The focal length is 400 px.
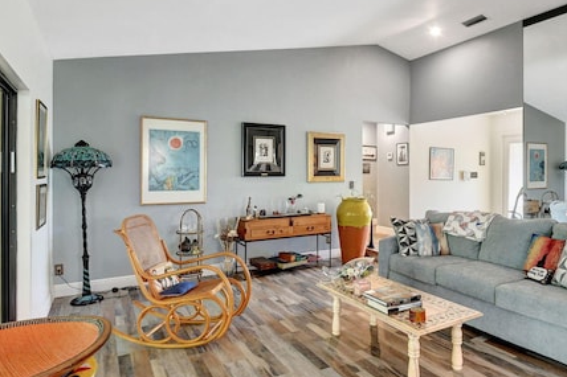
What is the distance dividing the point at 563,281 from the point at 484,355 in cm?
77

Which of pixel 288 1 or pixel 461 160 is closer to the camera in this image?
pixel 288 1

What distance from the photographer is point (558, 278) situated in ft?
8.64

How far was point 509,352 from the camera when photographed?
273 centimetres

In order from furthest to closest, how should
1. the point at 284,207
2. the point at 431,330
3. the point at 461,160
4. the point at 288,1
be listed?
the point at 461,160
the point at 284,207
the point at 288,1
the point at 431,330

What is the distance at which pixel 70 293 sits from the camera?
452cm

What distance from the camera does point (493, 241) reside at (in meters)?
3.43

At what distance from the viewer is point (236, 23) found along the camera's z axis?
380 centimetres

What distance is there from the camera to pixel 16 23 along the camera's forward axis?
8.34ft

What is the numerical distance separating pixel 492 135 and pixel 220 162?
5263mm

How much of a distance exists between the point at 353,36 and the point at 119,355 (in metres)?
4.35

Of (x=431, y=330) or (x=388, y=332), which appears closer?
(x=431, y=330)

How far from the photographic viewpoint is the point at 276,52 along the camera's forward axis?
17.9ft

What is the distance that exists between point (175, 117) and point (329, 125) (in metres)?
2.14

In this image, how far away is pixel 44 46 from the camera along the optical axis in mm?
3735

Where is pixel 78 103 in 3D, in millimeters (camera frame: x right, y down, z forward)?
(-2078, -876, 4487)

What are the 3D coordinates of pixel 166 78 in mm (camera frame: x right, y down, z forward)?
(-1314, -1263, 4854)

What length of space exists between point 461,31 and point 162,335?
4.93 metres

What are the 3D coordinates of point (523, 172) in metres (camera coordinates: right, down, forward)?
(2.84, -0.19, 4.41)

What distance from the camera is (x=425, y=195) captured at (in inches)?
267

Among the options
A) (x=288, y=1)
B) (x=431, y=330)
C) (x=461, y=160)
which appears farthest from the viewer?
(x=461, y=160)

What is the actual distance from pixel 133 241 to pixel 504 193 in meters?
6.59

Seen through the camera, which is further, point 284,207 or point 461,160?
point 461,160
